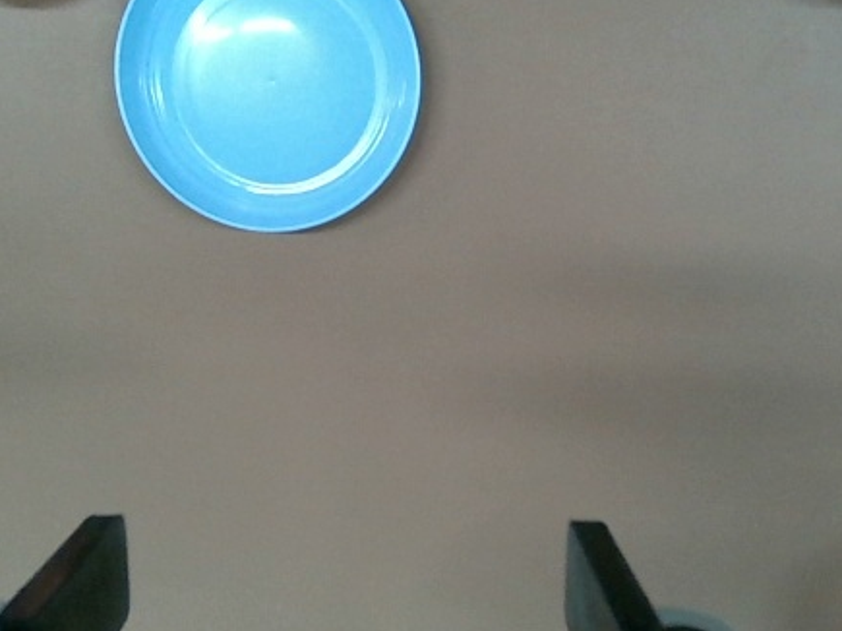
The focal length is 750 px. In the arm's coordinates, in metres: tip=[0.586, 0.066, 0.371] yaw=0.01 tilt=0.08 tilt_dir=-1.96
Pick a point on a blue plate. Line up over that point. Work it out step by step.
Blue plate: at (268, 60)
Going straight down, the gripper lands at: (398, 252)
Error right in the image ≈ -0.086 m
Error up in the image ≈ 0.131 m
Image right, in the arm's axes = (cos(yaw), sin(yaw)) = (cos(0.01), sin(0.01)) = (1.000, 0.010)
Image up, in the arm's axes = (-sin(yaw), cos(yaw)) = (-0.010, 1.000)
Move = error right × image right + error up × image up = -0.086 × (1.000, 0.010) + 0.131 × (-0.010, 1.000) = (-0.087, 0.130) m
Goal = tip + move = (0.586, 0.066) + (-0.087, 0.130) = (0.499, 0.196) m
Length of the move = √((-0.087)² + 0.130²) = 0.156 m
Lined up before moving (within 0.02 m)? 0.156 ≥ 0.02, so no
